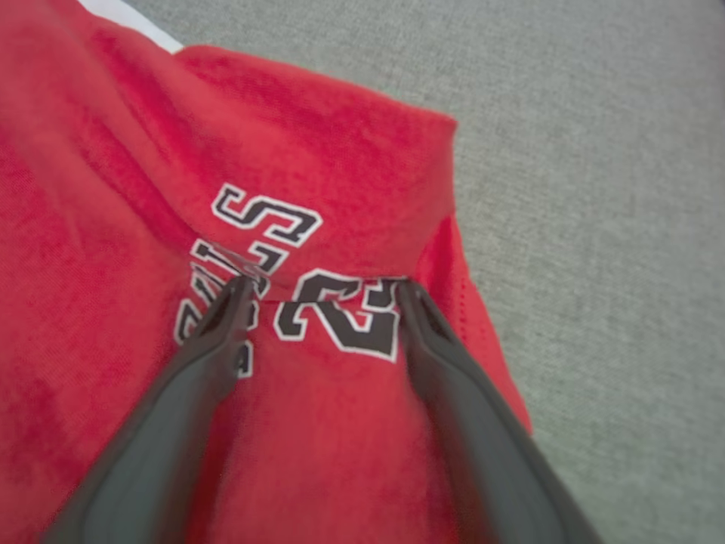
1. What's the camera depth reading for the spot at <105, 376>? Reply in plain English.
The camera is 8.4 centimeters from the spot at <105, 376>.
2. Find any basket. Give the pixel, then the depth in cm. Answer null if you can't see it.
null
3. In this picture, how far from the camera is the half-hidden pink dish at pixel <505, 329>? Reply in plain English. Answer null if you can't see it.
null
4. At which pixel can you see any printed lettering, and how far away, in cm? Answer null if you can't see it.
<340, 316>, 9.2 centimeters
